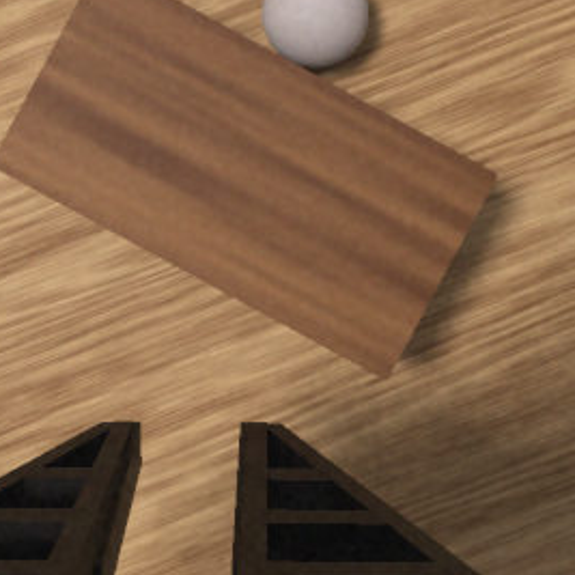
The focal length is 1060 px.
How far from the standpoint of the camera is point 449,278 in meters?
0.251

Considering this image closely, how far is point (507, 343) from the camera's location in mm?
253

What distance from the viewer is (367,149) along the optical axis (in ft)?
0.673

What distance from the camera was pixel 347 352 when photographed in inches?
8.25

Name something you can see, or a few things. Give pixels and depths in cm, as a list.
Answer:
- block (244, 169): 20.5 cm

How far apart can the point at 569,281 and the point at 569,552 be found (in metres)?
0.064

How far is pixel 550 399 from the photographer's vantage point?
0.255 m

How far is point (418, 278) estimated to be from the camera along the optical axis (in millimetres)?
208

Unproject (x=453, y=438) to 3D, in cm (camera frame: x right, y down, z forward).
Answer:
(3.9, 3.5, 25.5)

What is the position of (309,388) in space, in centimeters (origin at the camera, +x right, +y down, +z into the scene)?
(0.5, 2.4, 25.3)

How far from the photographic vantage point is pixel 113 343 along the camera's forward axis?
25.1 centimetres

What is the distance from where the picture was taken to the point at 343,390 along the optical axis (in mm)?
253
